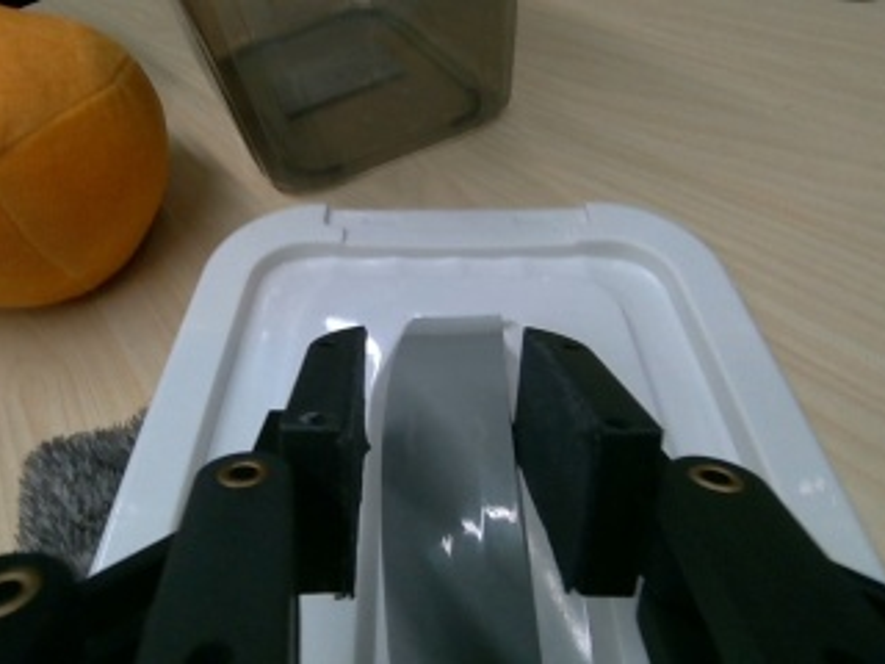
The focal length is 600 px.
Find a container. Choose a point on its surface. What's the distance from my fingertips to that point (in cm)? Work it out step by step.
Where the fingertips would meet: pixel (431, 378), depth ≈ 11.2 cm
Container: pixel (358, 78), depth ≈ 24.1 cm
Ahead = object depth - fingertip depth = 24.1 - 11.2 = 12.9 cm
Right of the fingertips ≈ -1.9 cm
Down from the fingertips ≈ -11.1 cm
Straight-line distance = sqrt(ahead^2 + right^2 + down^2) = sqrt(12.9^2 + (-1.9)^2 + (-11.1)^2) = 17.1 cm
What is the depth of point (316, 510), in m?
0.074
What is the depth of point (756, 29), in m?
0.303
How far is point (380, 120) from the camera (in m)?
0.259
